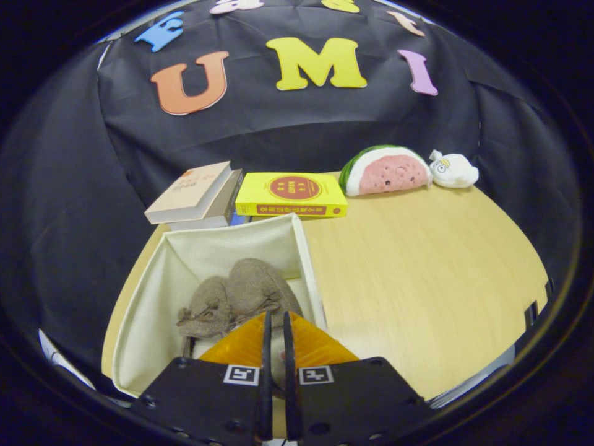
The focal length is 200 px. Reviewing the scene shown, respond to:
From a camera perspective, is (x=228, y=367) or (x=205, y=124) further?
(x=205, y=124)

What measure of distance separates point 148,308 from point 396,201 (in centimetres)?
62.0

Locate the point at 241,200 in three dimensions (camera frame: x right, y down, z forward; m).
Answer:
(-0.128, -0.061, 0.450)

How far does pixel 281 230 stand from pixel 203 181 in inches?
14.46

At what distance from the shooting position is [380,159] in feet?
1.62

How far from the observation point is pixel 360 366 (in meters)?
0.06

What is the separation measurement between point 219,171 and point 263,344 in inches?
21.45

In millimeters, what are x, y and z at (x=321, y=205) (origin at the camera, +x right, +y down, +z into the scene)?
(57, -46, 465)

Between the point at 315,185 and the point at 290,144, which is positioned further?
the point at 290,144

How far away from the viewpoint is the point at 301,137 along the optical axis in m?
0.72

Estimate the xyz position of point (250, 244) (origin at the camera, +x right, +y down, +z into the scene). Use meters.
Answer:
(-0.058, 0.032, 0.245)

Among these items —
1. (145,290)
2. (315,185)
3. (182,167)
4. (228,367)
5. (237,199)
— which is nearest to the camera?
(228,367)

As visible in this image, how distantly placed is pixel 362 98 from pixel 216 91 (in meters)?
0.58

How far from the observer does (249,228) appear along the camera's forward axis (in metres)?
0.23

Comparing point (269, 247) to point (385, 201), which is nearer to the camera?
point (269, 247)

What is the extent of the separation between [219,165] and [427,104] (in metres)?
0.95

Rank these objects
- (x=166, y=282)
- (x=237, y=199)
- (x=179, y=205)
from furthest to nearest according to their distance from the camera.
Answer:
(x=237, y=199), (x=179, y=205), (x=166, y=282)

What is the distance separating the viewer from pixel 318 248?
0.40 metres

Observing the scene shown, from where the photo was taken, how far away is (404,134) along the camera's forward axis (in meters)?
0.71

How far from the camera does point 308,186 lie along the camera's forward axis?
52.7 cm

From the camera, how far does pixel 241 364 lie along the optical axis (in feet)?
0.23

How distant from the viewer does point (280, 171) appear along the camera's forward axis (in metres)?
0.80

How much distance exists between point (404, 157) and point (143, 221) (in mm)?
1098
